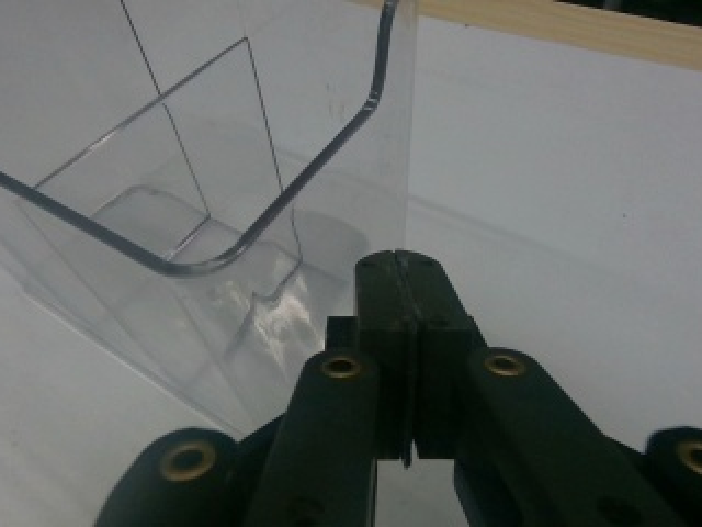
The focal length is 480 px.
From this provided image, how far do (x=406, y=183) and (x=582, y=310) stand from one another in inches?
3.16

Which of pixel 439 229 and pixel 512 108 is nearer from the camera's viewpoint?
pixel 439 229

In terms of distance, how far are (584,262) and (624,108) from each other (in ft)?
0.321

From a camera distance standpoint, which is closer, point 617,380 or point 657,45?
point 617,380

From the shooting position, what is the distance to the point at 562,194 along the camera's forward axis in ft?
0.608

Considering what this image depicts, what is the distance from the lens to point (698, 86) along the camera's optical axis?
0.223 meters

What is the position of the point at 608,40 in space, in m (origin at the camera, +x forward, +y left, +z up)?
(0.267, -0.145, 0.126)

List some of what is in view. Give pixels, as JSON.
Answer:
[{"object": "thin transparent wall", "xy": [400, 165]}]

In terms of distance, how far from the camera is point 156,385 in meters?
0.144

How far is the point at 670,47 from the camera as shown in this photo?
25.6 cm

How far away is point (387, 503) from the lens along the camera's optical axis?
4.75 inches

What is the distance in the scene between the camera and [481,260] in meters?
0.168

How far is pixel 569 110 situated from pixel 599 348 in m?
0.124

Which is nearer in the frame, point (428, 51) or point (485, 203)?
point (485, 203)

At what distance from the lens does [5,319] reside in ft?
0.541

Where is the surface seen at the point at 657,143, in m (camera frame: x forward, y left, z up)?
(0.200, -0.129, 0.050)

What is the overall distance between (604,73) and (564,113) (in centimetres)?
4.2

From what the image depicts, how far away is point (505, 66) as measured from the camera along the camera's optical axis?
0.245 m
